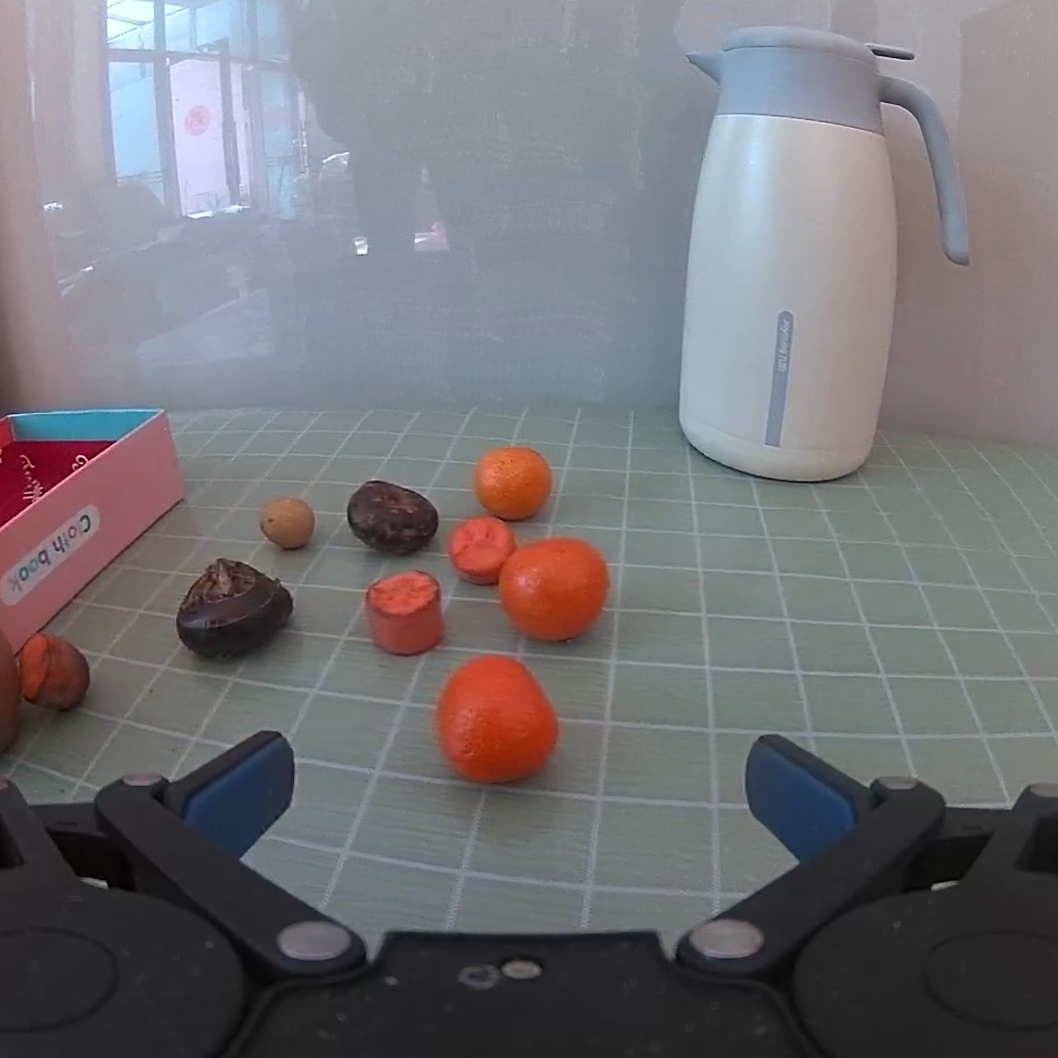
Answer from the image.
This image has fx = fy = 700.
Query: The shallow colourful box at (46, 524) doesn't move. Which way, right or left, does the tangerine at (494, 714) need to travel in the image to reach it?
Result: left
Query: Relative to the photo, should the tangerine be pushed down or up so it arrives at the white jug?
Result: up
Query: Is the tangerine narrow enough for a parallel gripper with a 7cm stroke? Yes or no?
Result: yes
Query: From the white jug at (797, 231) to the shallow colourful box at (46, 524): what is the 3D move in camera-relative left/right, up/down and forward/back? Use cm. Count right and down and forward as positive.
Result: [-39.1, 16.1, -3.3]
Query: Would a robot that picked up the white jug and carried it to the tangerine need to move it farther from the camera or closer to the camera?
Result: closer
